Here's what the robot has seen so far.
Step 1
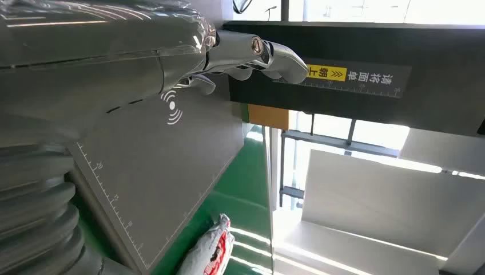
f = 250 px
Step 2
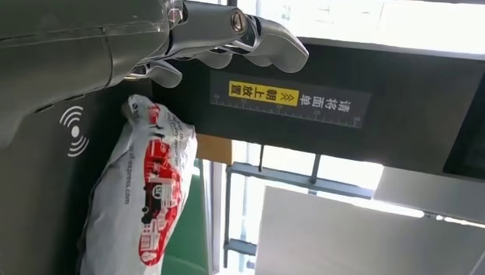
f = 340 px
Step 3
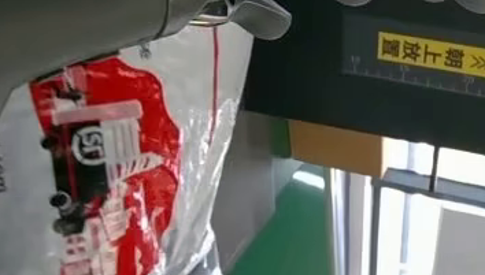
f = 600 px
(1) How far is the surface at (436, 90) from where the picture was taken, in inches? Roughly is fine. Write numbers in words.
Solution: Fourteen inches.
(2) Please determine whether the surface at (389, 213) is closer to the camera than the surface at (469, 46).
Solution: No.
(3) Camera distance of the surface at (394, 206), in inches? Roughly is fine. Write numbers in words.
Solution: Seventy-eight inches.
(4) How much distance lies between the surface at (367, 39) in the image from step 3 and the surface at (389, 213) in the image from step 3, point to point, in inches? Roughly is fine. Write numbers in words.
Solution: Sixty-eight inches.
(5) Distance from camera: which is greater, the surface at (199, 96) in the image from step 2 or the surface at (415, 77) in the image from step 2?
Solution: The surface at (199, 96) in the image from step 2.
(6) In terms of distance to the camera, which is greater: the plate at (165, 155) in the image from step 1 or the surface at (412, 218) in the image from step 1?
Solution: The surface at (412, 218) in the image from step 1.
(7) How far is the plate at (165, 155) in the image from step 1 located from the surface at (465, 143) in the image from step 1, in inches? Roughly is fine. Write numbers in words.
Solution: Eighty-one inches.
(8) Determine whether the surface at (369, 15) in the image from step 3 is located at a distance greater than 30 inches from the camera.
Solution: No.
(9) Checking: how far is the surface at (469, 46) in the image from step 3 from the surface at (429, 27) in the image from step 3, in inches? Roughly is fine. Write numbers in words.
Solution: One inch.
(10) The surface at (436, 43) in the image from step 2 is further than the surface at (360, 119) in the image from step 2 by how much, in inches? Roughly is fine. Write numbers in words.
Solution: Fifty-seven inches.
